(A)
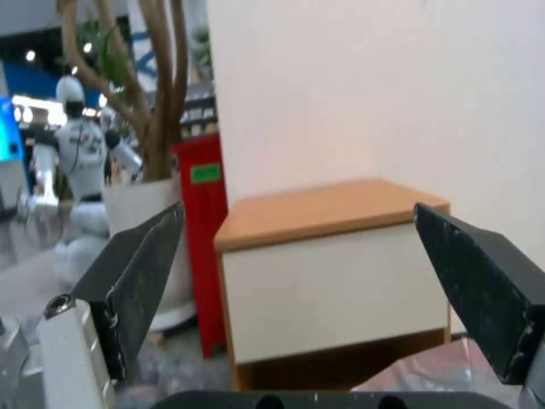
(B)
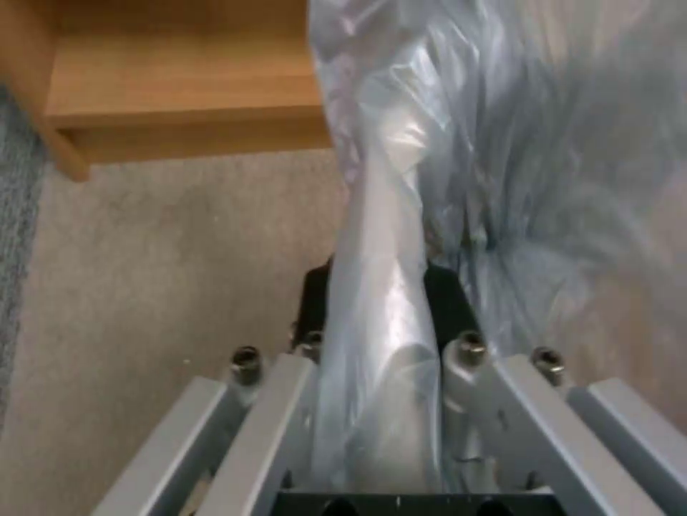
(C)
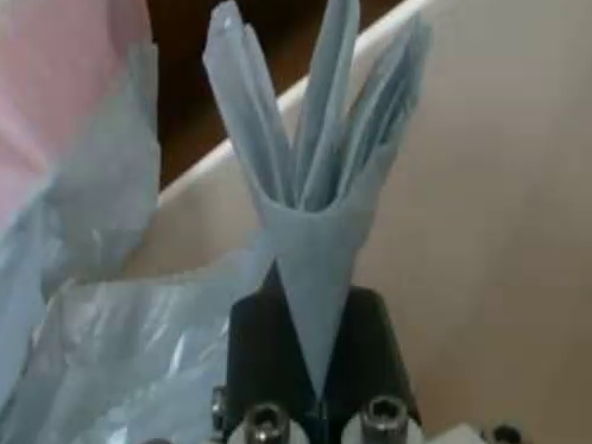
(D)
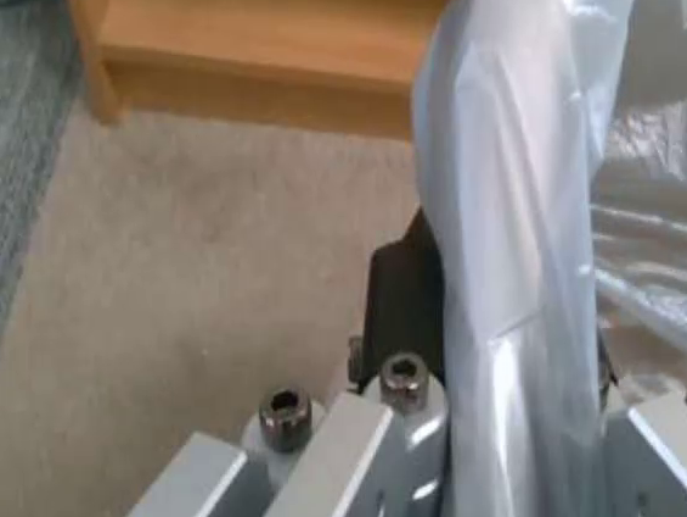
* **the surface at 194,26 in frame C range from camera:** 29 inches.
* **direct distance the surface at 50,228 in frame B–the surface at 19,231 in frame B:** 1 inch.
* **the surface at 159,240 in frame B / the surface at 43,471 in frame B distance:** 6 inches.
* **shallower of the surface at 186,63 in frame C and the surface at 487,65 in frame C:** The surface at 487,65 in frame C.
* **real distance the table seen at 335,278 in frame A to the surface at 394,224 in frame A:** 4 inches.
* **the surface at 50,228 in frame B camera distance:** 12 inches.
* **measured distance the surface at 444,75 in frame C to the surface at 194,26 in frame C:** 23 inches.
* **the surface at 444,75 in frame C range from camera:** 8 inches.
